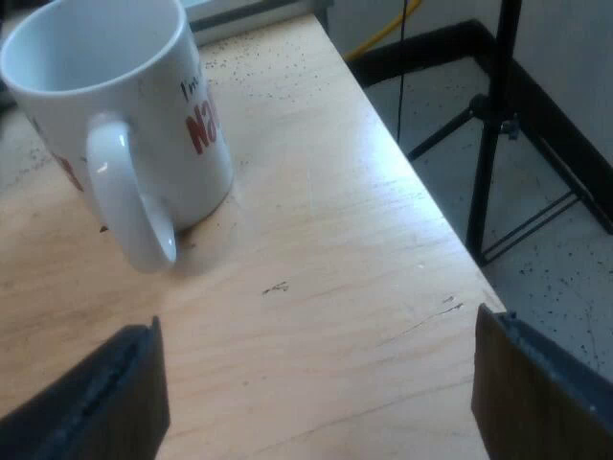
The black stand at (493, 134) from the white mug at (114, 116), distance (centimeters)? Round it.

66 centimeters

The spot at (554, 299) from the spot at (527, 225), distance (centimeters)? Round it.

17 centimeters

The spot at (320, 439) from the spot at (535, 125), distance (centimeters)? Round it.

122 centimeters

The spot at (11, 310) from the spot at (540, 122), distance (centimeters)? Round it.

121 centimeters

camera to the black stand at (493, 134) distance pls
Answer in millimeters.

801 millimeters

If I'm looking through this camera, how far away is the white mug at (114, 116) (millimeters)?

232 millimeters

